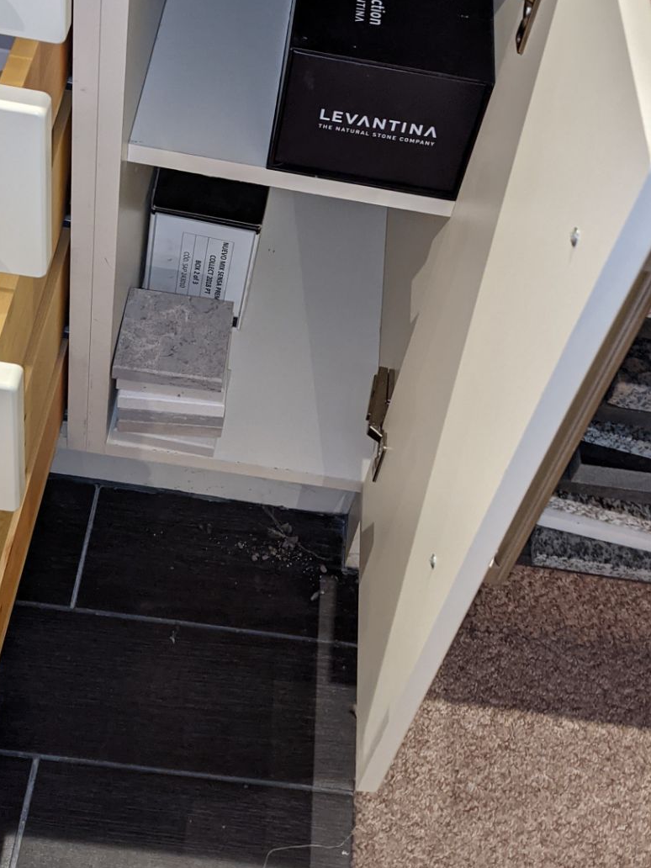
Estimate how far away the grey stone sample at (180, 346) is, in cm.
115.9
